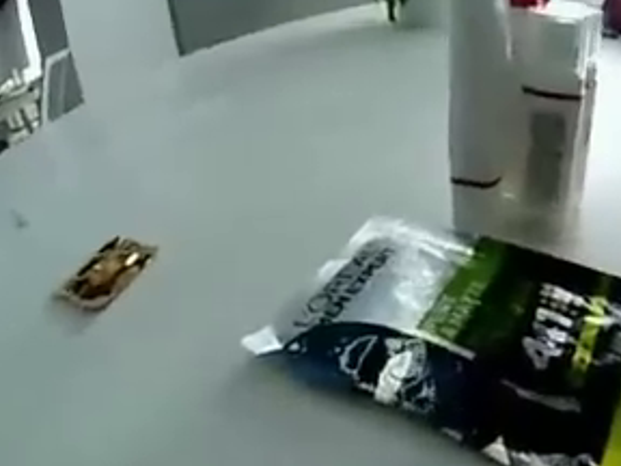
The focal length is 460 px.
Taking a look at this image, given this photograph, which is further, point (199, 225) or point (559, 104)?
point (199, 225)

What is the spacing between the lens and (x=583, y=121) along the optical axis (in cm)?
19.8

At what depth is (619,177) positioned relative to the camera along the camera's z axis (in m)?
0.268

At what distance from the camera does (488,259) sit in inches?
8.33

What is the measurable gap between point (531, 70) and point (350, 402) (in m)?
0.166

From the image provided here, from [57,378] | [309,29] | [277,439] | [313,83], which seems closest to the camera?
[277,439]

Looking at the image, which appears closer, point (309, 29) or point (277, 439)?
point (277, 439)

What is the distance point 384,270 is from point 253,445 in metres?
0.106

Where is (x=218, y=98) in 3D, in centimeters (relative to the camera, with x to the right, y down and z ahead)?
(-13.2, -18.6, 60.3)

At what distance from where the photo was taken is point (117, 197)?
0.392 meters

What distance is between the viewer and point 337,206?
0.943ft

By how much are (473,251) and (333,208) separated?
98mm

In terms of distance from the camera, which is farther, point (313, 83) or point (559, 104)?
point (313, 83)

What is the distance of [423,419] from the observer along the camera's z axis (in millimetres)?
148

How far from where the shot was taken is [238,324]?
0.705 ft

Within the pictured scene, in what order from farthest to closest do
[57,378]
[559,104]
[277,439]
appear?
[57,378], [559,104], [277,439]

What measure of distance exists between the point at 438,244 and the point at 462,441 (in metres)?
0.115

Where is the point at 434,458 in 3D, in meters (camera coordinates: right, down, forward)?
(0.040, 0.076, 0.136)

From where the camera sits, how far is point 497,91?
0.631ft

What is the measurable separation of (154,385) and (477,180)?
18.5 centimetres

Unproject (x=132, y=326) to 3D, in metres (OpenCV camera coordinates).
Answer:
(-0.099, 0.046, 0.233)

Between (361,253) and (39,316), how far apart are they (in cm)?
21.8

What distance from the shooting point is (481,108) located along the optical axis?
198 millimetres
